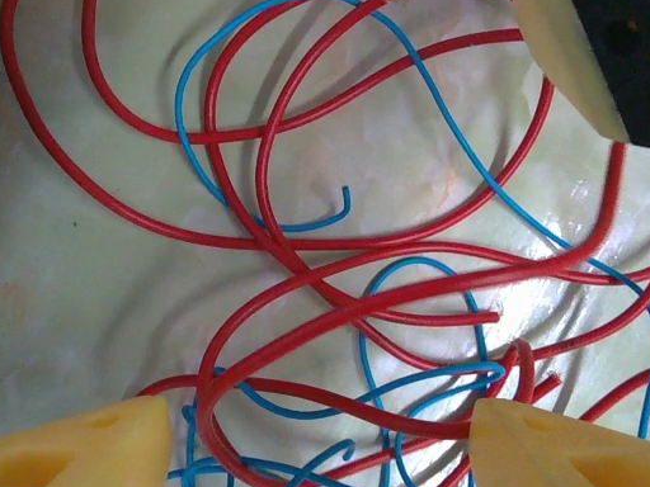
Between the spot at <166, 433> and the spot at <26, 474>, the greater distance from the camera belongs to the spot at <166, 433>.
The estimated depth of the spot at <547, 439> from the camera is 7 cm.
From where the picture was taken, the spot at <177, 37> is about 14 cm away.
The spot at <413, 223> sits 15 cm from the camera.
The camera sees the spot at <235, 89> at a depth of 14 cm.
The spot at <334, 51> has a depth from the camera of 15 cm.
